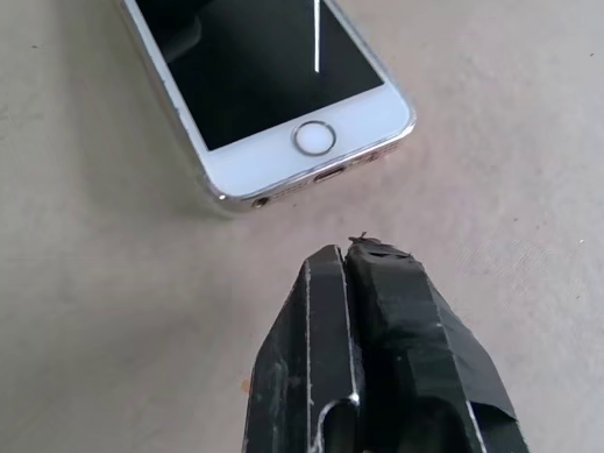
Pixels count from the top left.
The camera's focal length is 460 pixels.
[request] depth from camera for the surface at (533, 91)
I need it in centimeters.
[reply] 15.0
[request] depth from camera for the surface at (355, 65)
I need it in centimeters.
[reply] 13.2
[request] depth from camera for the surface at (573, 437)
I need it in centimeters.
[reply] 11.2
